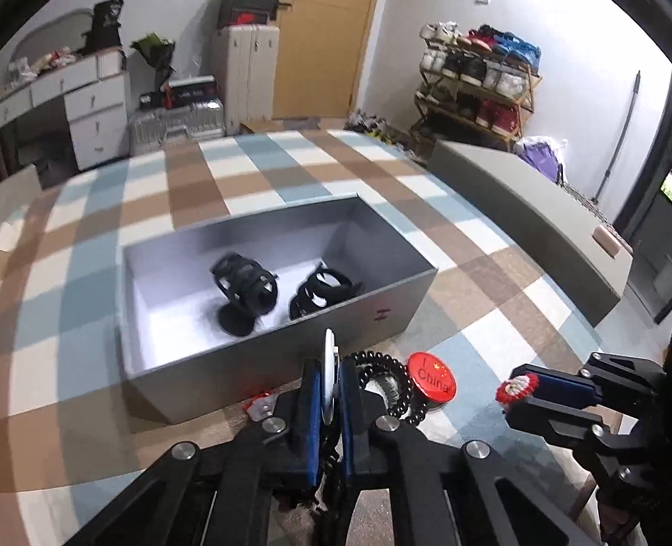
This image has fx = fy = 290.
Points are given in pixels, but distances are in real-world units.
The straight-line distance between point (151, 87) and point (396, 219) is 1881mm.
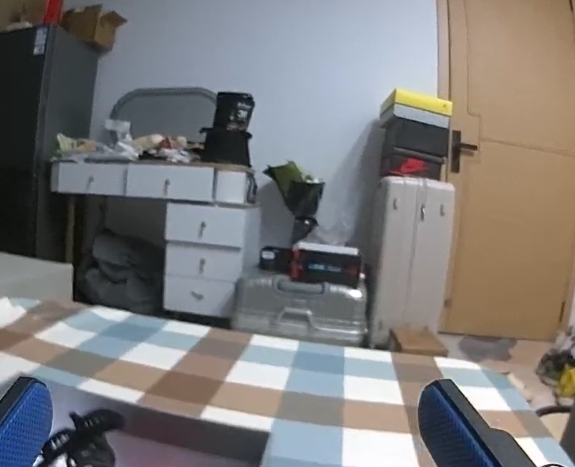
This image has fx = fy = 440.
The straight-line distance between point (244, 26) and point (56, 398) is 2236mm.
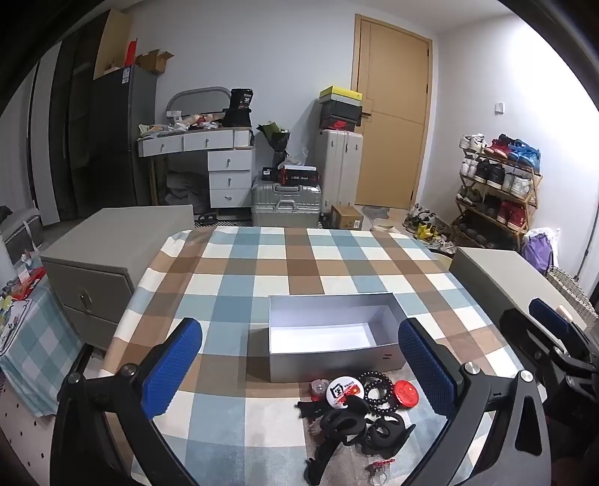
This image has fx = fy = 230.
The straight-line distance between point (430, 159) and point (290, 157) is 1554mm.
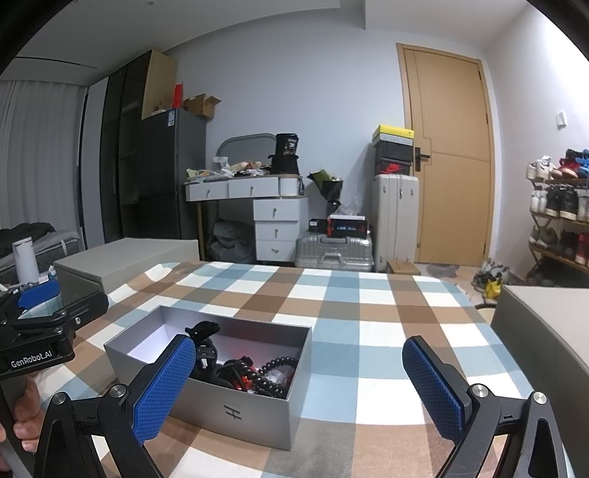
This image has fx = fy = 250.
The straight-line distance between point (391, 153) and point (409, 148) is 139mm.
